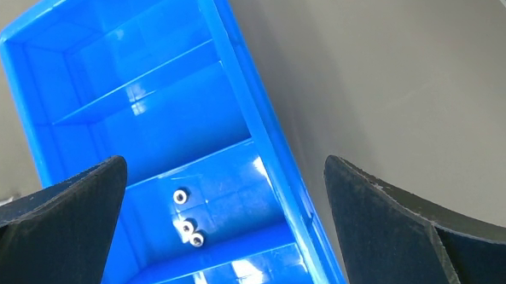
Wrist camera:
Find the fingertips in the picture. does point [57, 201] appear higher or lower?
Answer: lower
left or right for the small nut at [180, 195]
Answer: left
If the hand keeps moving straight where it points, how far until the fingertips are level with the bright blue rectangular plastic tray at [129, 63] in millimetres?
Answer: around 187mm
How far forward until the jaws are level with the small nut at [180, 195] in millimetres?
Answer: around 73mm
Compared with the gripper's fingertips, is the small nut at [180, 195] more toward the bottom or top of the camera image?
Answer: bottom
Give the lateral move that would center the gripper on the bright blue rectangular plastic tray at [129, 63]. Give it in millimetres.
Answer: left: 104mm
